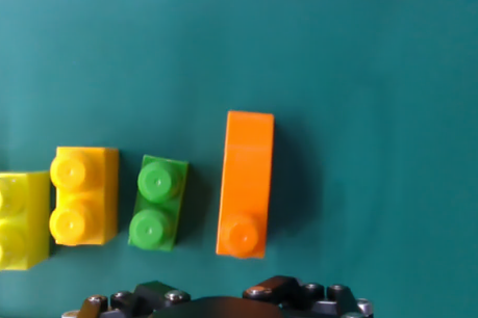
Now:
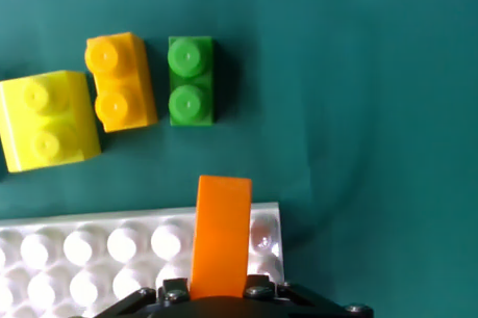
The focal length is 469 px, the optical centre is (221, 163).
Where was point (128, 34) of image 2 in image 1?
[102, 149]
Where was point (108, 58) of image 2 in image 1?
[75, 175]
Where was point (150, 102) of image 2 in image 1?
[111, 219]
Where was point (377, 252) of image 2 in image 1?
out of view
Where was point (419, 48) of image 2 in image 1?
[390, 208]
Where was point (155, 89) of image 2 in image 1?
[120, 205]
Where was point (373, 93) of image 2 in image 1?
[340, 244]
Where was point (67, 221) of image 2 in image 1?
out of view
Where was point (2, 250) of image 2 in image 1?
out of view
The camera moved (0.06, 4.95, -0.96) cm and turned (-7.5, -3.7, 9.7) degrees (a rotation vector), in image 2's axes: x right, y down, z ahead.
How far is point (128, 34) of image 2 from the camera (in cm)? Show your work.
In image 1: (102, 149)
Lens distortion: small
Without the rotation = (102, 149) rotated by (7.5, 3.7, -9.7) degrees = (127, 106)
Disparity in y = 106 − 34 = 72 px
Pixels from centre = 106 − 163 = -57 px
Depth = (focal length × move down − pixels from centre × move ahead) ÷ disparity = (469 × 4.95 − (-57) × (-0.96)) ÷ 72 = (2321.55 − 54.72) ÷ 72 = 2266.83 ÷ 72 = 31.5 cm
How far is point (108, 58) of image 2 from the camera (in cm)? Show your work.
In image 1: (75, 175)
Lens distortion: small
Without the rotation = (75, 175) rotated by (7.5, 3.7, -9.7) degrees = (106, 136)
Disparity in y = 136 − 58 = 78 px
Pixels from centre = 136 − 163 = -27 px
Depth = (focal length × move down − pixels from centre × move ahead) ÷ disparity = (469 × 4.95 − (-27) × (-0.96)) ÷ 78 = (2321.55 − 25.92) ÷ 78 = 2295.63 ÷ 78 = 29.4 cm
